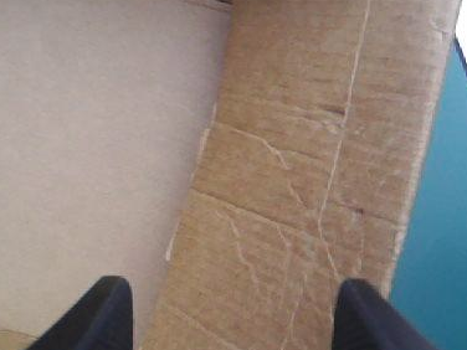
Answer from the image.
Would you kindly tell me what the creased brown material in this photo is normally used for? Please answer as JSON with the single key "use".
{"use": "packaging and boxing up goods"}
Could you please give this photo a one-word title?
Cardboard
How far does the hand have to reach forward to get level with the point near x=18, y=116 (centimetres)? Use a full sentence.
In the pointing direction, the distance still to close between the jaws and the point near x=18, y=116 is 17.7 centimeters.
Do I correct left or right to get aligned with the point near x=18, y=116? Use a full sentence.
The lateral correction needed for the point near x=18, y=116 is to the left.
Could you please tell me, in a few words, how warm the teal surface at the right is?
Sorry, I can't tell its temperature.
